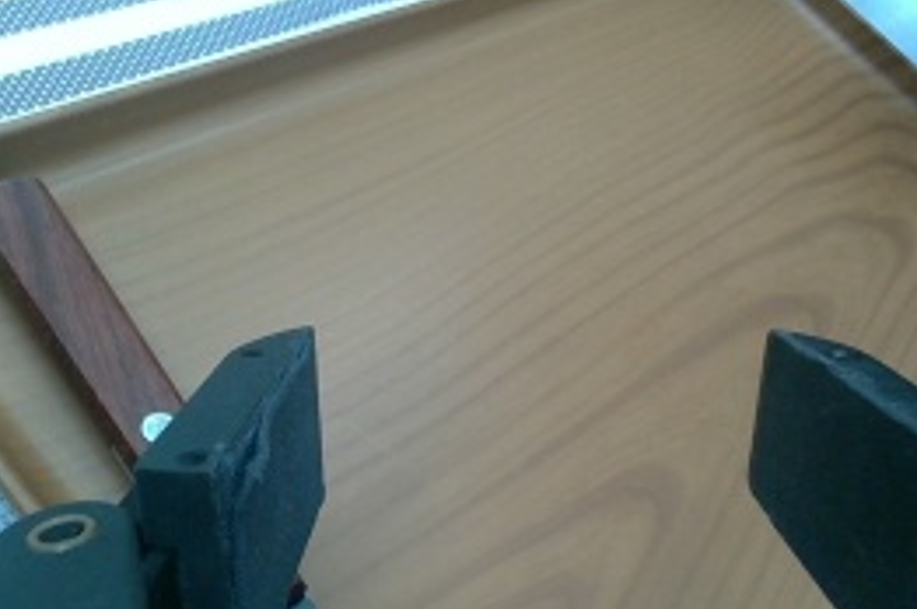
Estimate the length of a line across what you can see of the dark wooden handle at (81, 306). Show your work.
Actual size ≈ 1.4 cm
Endpoints: (45, 331), (110, 288)
Apparent size = √((110 − 45)² + (331 − 288)²) = 78 px
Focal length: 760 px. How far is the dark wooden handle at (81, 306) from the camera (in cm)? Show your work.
Distance = focal length × actual size / apparent size = 760 × 1.4 / 78 = 13.6 cm
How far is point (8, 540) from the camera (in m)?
0.066
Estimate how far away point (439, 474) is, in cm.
16.0
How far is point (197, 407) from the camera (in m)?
0.080
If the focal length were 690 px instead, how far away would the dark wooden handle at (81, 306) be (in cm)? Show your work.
Distance = focal length × actual size / apparent size = 690 × 1.4 / 78 = 12.4 cm
